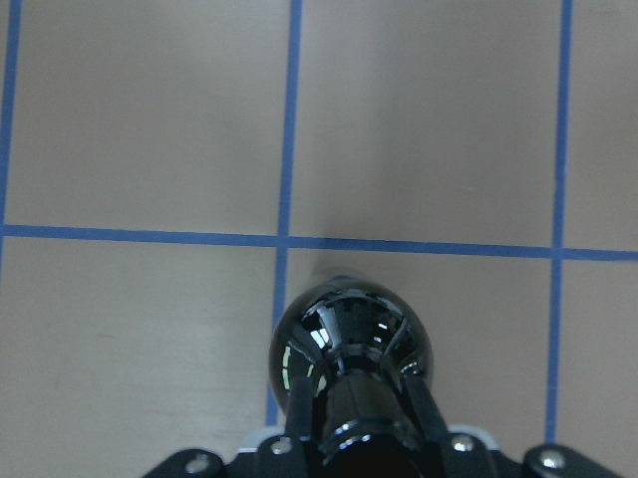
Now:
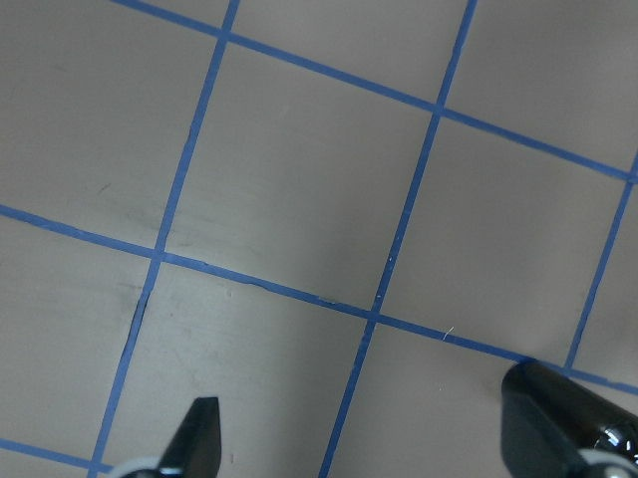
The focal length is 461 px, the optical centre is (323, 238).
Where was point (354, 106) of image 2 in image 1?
[444, 278]
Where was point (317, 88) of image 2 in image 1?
[396, 270]
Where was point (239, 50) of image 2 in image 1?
[295, 253]
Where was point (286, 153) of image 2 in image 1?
hidden
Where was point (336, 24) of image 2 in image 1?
[398, 190]
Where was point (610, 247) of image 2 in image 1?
out of view
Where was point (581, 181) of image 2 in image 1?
out of view
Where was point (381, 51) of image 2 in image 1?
[459, 205]
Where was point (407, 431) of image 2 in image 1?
out of view
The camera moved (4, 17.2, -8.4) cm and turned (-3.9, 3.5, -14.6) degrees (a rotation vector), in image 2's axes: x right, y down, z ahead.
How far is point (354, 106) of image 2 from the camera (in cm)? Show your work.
Same point in image 1: (444, 278)
Lens distortion: small
Corrected for the turn = (444, 278) rotated by (3.9, -3.5, 14.6) degrees = (404, 272)
Parallax in y = 272 - 106 = 166 px
Pixels from centre = 272 - 238 = 34 px
Depth = (focal length × move down - pixels from centre × move ahead) / parallax = (461 × 17.2 - 34 × (-8.4)) / 166 = (7929.2 - (-285.6)) / 166 = 8214.8 / 166 = 49.5 cm
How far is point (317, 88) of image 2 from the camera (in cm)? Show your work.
Same point in image 1: (396, 270)
Lens distortion: small
Corrected for the turn = (396, 270) rotated by (3.9, -3.5, 14.6) degrees = (361, 252)
Parallax in y = 252 - 88 = 164 px
Pixels from centre = 252 - 238 = 14 px
Depth = (focal length × move down - pixels from centre × move ahead) / parallax = (461 × 17.2 - 14 × (-8.4)) / 164 = (7929.2 - (-117.6)) / 164 = 8046.8 / 164 = 49.1 cm
